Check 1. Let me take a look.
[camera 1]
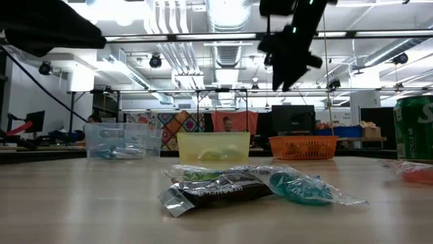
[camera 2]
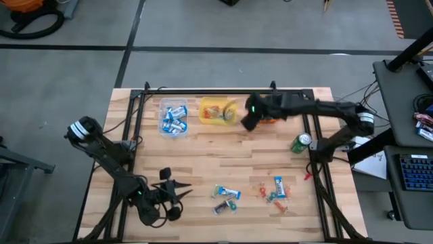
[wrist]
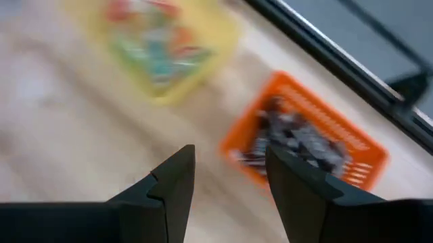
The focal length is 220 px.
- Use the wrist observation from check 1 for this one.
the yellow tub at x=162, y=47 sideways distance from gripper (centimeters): left: 7.8
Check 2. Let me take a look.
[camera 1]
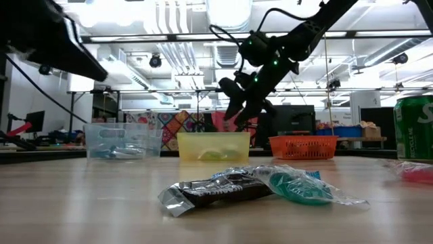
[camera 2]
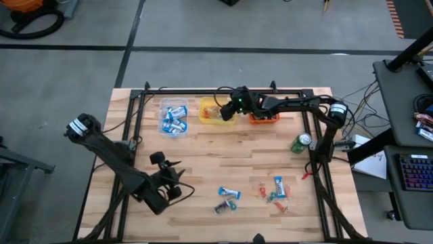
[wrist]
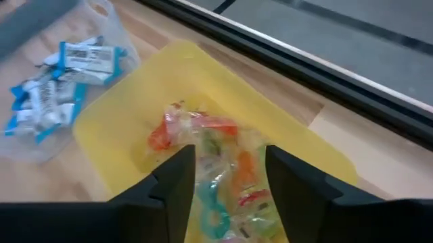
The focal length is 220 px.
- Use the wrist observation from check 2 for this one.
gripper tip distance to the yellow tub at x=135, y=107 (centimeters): 14.0
